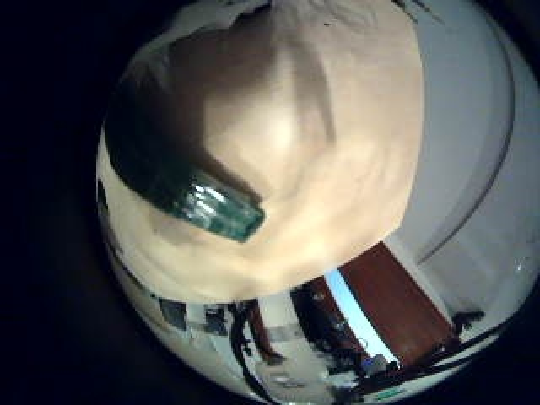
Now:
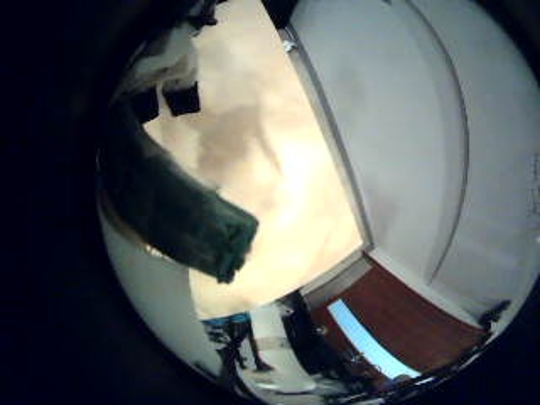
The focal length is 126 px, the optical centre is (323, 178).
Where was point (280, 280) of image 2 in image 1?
[307, 275]
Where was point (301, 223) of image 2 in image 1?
[362, 211]
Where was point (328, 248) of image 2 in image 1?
[372, 236]
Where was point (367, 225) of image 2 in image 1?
hidden
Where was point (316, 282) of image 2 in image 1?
hidden
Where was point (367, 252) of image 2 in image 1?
hidden
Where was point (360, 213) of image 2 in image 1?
hidden
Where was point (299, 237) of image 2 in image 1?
[352, 228]
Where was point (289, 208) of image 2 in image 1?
[357, 188]
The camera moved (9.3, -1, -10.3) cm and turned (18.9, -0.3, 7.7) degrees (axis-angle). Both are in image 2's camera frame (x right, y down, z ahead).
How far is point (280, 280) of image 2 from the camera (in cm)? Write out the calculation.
Same point in image 1: (307, 275)
Lens distortion: too large to triangulate
Depth by eye ~ 22.1 cm
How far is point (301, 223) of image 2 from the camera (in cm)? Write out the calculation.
Same point in image 1: (362, 211)
Lens distortion: small
Corrected for the turn = (362, 211) rotated by (-18.9, 0.3, -7.7) degrees = (377, 255)
Shift in x = 377 - 301 = 76 px
Pixels from centre = 377 - 323 = 54 px
Depth = (focal length * move right - pixels from centre * move ahead) / shift = (126 * 9.3 - 54 * (-10.3)) / 76 = (1171.8 - (-556.2)) / 76 = 1728 / 76 = 22.7 cm
